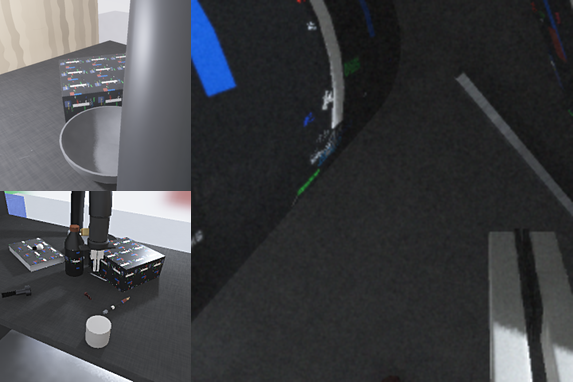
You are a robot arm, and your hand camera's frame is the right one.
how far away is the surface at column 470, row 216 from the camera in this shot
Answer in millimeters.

141 millimeters

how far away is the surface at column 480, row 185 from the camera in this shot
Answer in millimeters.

135 millimeters

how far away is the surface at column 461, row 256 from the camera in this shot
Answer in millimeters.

149 millimeters

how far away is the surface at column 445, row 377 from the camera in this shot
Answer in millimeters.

177 millimeters

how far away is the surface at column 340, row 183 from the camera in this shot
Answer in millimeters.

147 millimeters

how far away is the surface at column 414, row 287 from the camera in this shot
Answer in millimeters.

159 millimeters

